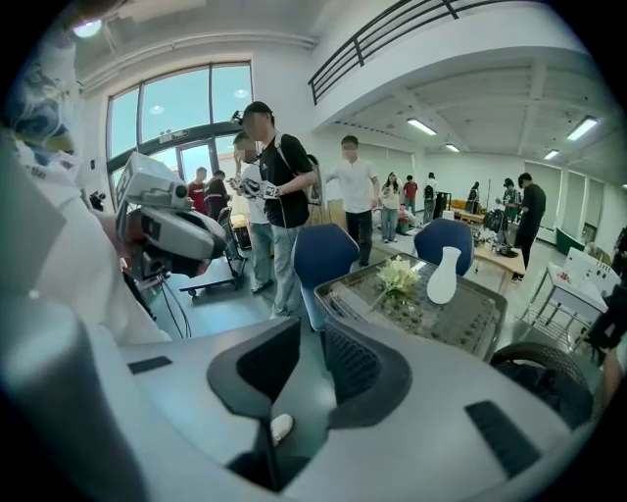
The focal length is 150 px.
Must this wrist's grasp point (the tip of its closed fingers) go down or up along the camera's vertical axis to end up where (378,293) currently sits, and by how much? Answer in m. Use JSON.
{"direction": "down", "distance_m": 0.140}

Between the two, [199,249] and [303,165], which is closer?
[199,249]

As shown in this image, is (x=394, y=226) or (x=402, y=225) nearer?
(x=394, y=226)

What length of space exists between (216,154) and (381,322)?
3854mm

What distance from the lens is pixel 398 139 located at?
13.176 ft

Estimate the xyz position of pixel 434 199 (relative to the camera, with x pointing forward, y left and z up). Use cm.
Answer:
(353.1, -365.1, 143.4)

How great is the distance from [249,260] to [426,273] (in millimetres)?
2631

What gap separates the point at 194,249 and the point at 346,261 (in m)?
0.99

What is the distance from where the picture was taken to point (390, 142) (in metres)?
3.94

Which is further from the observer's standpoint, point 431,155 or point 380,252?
point 431,155

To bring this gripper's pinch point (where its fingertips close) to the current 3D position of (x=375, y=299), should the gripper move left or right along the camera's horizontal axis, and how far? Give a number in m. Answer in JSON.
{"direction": "right", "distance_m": 0.265}

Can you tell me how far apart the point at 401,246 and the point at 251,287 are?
309.5 cm

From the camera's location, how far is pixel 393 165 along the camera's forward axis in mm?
4360

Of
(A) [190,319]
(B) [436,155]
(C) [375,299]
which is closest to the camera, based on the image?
(C) [375,299]

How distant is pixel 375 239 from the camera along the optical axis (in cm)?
349.0

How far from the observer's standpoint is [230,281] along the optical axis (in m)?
1.72

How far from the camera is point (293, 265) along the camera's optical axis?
3.105 ft

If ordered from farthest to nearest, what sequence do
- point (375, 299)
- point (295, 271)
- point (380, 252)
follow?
point (380, 252), point (295, 271), point (375, 299)

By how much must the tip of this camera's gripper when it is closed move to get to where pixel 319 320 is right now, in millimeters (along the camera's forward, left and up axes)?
(650, -53, -341)

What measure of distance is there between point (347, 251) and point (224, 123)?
3.67 metres

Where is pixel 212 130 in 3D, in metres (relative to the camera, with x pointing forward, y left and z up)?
(2.282, 2.100, 2.474)

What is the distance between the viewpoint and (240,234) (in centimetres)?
300.5

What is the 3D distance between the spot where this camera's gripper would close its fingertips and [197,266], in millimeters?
150

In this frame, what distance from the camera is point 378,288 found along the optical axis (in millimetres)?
604

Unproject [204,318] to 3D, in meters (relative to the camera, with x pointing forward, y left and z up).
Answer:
(1.376, 1.221, -0.802)

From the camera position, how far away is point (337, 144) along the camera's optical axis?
334.1 cm

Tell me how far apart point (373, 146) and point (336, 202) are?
2300mm
